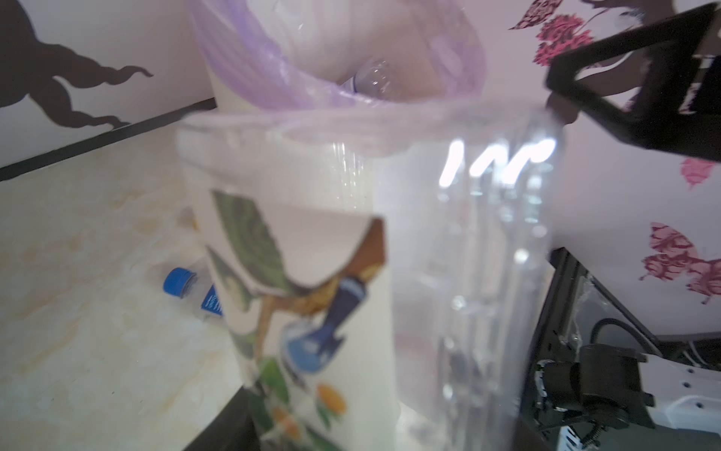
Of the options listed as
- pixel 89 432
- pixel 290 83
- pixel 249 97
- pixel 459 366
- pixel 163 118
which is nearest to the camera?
pixel 459 366

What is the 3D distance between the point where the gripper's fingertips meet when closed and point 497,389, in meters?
0.438

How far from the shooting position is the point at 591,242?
57.8 cm

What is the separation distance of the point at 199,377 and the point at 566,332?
634mm

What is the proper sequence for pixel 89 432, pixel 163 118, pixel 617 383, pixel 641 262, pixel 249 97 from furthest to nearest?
pixel 641 262 > pixel 163 118 > pixel 617 383 > pixel 89 432 > pixel 249 97

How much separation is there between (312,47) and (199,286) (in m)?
0.346

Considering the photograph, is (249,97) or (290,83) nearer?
(290,83)

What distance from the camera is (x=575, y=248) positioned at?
0.608 m

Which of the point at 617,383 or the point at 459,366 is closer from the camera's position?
the point at 459,366

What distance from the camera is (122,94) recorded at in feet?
1.286

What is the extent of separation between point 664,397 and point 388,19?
554mm

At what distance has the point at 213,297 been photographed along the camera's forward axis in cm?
28.9

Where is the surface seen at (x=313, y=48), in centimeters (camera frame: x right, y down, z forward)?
(-7.3, -22.3, 36.1)

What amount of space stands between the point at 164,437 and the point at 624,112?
0.473 meters

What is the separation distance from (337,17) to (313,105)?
0.854ft

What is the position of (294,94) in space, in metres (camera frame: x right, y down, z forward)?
(-0.041, -0.067, 0.149)

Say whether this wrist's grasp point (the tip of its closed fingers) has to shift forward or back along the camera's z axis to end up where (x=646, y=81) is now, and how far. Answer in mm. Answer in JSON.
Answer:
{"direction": "forward", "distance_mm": 49}

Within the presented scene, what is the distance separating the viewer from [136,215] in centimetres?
35.0

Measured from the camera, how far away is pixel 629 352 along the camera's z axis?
0.354 m

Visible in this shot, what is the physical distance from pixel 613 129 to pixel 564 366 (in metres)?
0.425

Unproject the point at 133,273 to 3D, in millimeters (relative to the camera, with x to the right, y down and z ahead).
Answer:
(-295, 70, 320)

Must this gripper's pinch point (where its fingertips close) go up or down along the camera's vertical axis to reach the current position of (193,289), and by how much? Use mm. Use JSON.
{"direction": "down", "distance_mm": 41}

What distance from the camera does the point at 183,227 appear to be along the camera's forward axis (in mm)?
362

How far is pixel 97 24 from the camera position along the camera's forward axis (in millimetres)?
325

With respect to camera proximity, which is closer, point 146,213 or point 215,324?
point 215,324

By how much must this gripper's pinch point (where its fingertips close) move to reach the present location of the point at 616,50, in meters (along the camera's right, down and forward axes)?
(0.135, -0.132, 0.039)

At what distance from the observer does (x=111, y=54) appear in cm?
35.6
